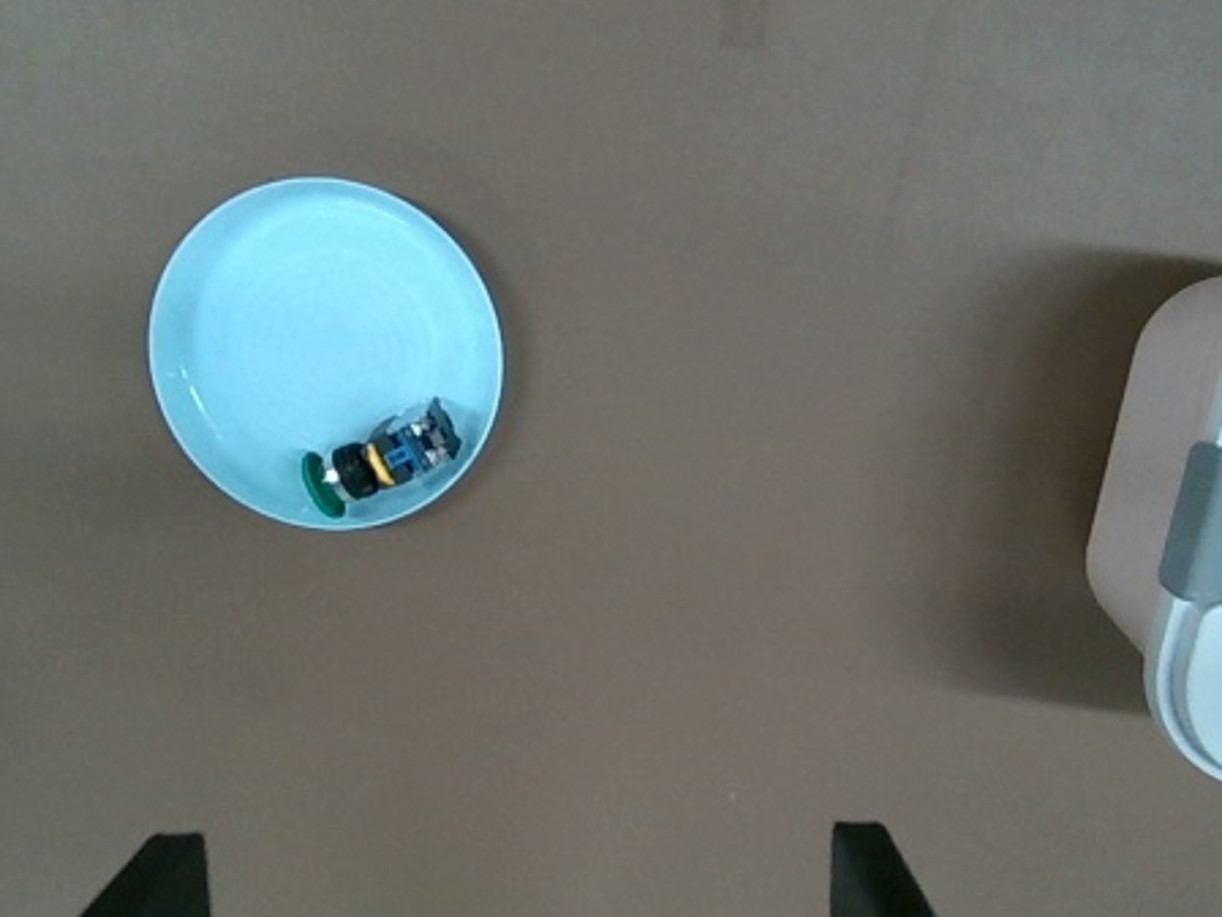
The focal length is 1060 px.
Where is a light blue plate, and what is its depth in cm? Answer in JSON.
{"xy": [317, 308], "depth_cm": 56.0}
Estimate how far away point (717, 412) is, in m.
0.574
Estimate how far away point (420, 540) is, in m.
0.594
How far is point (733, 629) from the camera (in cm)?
60.1
